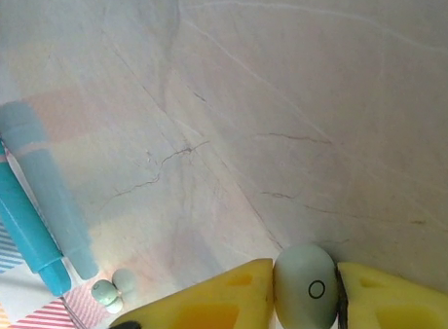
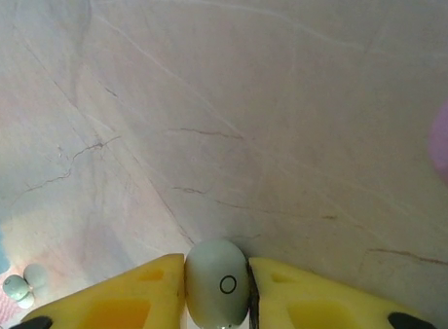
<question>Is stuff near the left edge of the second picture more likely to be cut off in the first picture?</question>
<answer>no</answer>
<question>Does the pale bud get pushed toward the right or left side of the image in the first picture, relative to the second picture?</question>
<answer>right</answer>
